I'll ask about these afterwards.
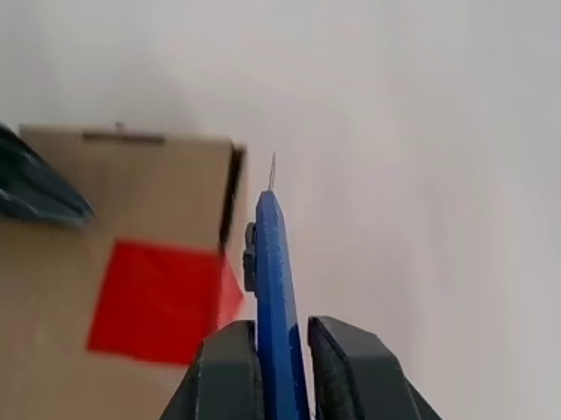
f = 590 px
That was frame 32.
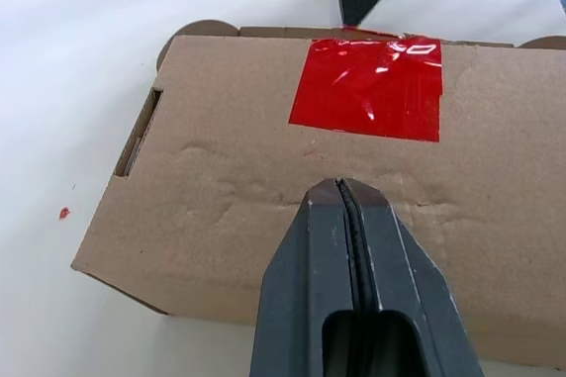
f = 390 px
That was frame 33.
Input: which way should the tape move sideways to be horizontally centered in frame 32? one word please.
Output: right
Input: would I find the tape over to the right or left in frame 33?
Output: right
